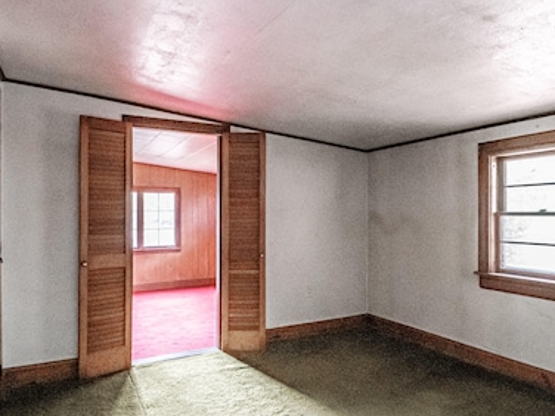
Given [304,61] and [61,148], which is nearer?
[304,61]

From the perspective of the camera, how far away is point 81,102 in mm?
3688

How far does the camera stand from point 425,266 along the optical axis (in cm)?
421

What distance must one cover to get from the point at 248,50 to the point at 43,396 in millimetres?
2822

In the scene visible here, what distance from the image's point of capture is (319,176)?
475cm

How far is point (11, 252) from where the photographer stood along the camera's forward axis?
136 inches

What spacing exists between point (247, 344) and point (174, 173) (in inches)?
172

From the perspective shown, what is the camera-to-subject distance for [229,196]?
13.7 ft

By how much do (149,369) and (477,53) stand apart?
3.39 m

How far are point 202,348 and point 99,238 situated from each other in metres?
1.48

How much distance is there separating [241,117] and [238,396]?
2351 millimetres

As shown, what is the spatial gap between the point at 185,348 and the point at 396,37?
3455 mm

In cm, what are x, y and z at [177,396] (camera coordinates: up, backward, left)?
(-137, -318, 72)

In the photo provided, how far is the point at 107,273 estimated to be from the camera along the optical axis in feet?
11.9

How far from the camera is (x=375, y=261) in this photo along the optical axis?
4.89 m

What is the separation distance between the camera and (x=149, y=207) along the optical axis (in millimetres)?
7665

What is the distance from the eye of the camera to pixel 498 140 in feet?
11.6

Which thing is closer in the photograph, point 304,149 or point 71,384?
point 71,384

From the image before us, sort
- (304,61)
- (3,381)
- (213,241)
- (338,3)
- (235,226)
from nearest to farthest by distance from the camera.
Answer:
1. (338,3)
2. (304,61)
3. (3,381)
4. (235,226)
5. (213,241)

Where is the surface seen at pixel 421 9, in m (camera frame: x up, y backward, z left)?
(0.83, -1.77, -0.60)

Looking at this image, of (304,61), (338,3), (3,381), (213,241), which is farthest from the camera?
(213,241)

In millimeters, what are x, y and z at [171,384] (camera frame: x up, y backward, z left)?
(-1366, -3396, 809)

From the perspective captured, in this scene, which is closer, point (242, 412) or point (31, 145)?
point (242, 412)
